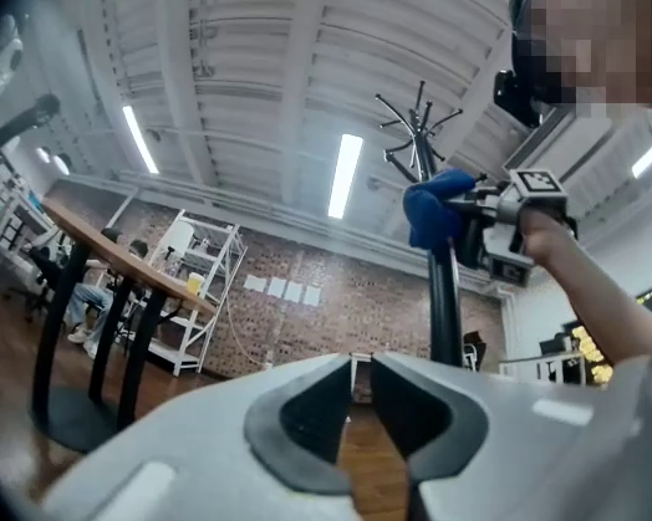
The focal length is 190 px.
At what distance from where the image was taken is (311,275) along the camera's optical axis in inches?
109.21

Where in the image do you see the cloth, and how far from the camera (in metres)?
[439, 209], 0.228 metres

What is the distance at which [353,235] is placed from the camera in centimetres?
281.3

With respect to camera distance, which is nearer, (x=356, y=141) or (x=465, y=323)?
(x=356, y=141)

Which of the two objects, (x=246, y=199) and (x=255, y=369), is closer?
(x=255, y=369)

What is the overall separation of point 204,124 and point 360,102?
2.088 metres

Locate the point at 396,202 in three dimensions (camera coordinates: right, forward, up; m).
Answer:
(1.002, 2.520, 0.857)

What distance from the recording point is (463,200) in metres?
0.217

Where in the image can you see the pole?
[444, 308]

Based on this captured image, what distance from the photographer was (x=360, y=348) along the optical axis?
2.361m

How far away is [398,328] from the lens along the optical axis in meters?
2.562

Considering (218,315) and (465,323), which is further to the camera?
(465,323)

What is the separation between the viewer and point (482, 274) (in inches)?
112.17

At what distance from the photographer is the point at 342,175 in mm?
1791

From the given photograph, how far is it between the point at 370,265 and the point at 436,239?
282.0 cm

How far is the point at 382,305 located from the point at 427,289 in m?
0.979

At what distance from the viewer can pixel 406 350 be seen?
242.0 centimetres

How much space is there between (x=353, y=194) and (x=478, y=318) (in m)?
3.292

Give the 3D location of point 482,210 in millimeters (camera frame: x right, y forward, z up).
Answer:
(208, 197, 69)
